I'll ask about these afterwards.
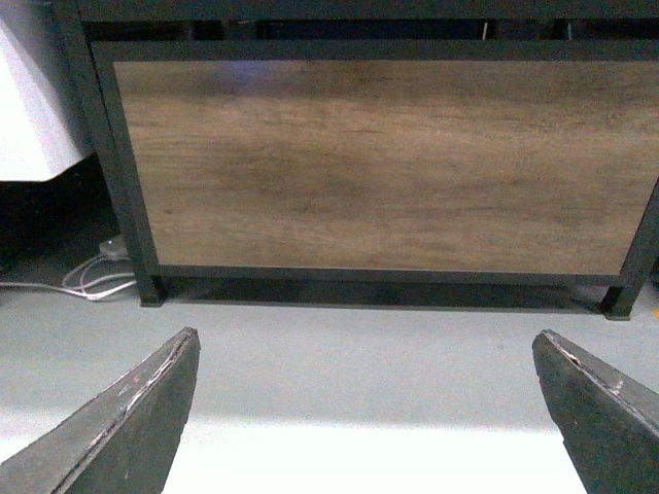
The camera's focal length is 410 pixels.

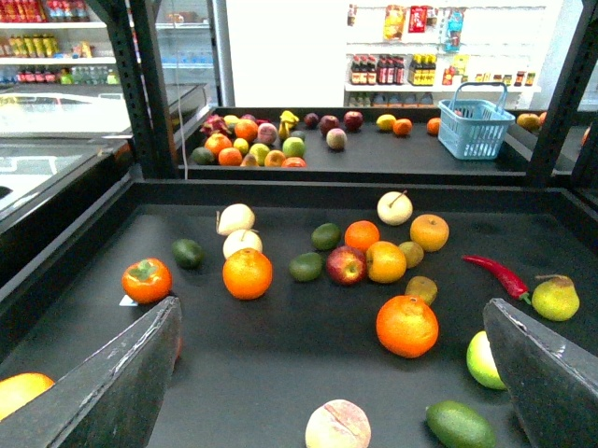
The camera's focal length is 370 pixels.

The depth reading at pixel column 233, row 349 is 62.7 cm.
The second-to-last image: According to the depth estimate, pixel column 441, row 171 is 72.2 cm from the camera.
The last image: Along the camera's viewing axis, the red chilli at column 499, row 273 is 76.0 cm out.
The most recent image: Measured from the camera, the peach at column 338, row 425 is 45.6 cm away.
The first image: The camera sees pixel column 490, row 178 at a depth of 72.6 cm.
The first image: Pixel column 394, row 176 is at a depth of 72.9 cm.
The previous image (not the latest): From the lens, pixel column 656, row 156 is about 69.4 cm away.
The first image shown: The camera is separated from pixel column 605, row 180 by 71.9 cm.
